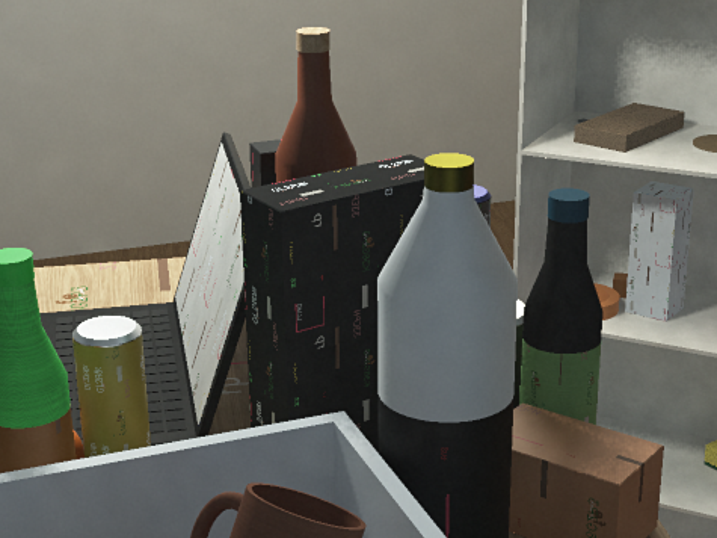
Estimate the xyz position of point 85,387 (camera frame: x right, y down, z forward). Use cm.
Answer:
(-20.9, 9.1, 105.1)

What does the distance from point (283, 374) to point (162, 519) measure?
0.166m

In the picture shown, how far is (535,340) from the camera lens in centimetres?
105.5

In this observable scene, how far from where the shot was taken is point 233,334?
1.111 meters

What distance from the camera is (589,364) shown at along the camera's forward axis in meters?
1.057

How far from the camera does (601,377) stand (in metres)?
2.479

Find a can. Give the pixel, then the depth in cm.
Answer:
(110, 386), 104.5 cm

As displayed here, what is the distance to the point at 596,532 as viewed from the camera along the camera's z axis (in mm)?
980

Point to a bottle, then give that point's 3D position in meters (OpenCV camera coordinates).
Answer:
(450,367), at (0.056, 0.061, 0.848)

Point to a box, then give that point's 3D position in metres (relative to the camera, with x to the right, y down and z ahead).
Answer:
(581, 485), at (0.157, 0.152, 0.975)

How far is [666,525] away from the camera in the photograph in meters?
2.521

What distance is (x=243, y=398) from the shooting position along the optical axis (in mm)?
1237

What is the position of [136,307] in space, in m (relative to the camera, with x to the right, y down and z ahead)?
(-0.226, 0.039, 1.404)

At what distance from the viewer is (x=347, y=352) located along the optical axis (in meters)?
1.058

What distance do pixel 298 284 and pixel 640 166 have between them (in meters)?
1.148
